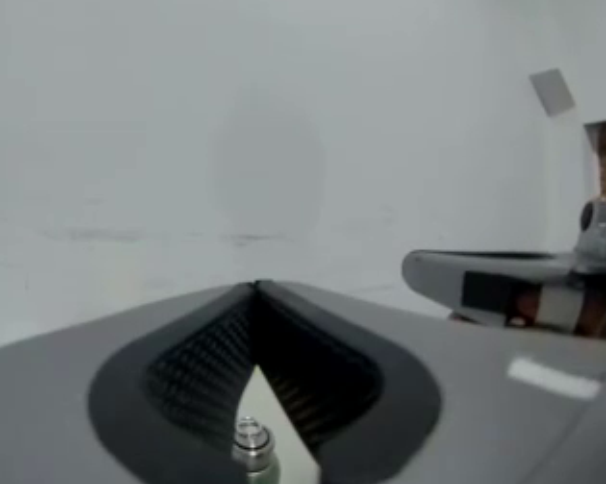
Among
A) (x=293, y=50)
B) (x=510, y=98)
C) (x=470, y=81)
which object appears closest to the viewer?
(x=293, y=50)

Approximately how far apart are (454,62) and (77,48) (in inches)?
41.30

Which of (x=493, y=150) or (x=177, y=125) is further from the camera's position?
(x=493, y=150)

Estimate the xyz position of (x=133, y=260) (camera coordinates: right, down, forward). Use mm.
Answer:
(-320, 51, 514)

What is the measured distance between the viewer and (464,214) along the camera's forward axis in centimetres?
86.7

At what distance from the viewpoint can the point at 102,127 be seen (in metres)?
0.432

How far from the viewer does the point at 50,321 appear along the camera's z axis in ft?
1.543

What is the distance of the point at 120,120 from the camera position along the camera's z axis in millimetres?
442

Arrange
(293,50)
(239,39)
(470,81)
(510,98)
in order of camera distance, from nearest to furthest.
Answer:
(239,39) < (293,50) < (470,81) < (510,98)

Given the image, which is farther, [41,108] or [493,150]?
[493,150]

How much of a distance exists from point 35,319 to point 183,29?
68.7 cm

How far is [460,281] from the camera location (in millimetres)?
144

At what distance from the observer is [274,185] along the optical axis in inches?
23.59

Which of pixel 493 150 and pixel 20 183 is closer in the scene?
pixel 20 183

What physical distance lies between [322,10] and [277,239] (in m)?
0.566

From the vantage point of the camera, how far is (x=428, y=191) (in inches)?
30.88

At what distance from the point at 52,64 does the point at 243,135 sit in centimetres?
42.8

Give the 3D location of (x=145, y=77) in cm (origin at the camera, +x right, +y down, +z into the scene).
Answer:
(-30.4, -30.8, 44.1)

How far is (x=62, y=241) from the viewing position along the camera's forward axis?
44.9 cm

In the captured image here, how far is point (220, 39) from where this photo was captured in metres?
0.483

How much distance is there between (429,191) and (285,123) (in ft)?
1.480

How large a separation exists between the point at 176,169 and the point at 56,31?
0.396 meters

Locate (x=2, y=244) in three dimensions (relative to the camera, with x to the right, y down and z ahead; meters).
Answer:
(-0.568, 0.055, 0.399)
